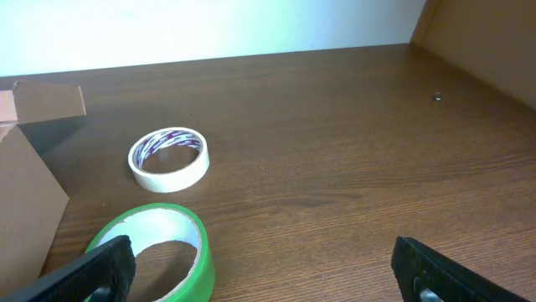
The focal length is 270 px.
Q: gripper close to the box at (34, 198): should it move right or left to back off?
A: right
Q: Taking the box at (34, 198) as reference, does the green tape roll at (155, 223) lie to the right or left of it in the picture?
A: right
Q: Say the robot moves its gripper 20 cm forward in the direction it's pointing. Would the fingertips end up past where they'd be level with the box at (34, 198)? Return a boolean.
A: true
